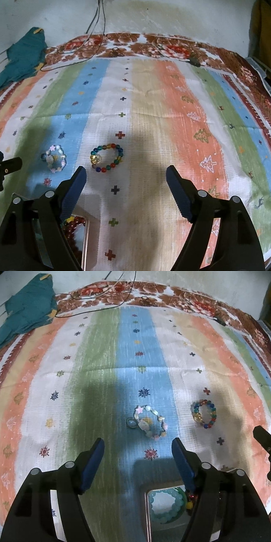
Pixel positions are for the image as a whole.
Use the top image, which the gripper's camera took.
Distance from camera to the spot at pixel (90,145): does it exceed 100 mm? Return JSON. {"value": true}
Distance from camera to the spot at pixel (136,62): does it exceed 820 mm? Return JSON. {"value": false}
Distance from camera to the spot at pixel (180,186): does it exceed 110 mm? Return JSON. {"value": false}
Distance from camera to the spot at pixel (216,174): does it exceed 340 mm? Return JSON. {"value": false}
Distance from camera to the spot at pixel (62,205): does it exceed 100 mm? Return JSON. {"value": false}
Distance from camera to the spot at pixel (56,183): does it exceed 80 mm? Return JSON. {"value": true}
